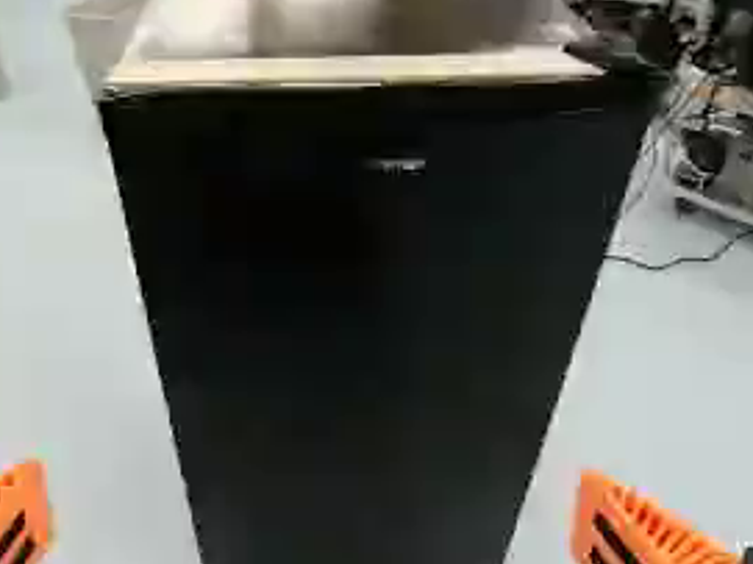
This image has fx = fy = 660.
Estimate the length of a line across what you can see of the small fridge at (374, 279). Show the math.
Physical size ≈ 45.6 cm
Opposite edges: (143, 291), (598, 268)
Size in the image = √((598 − 143)² + (291 − 268)²) = 456 px
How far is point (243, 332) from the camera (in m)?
0.699
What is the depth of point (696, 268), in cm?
174.0
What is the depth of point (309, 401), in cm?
77.2
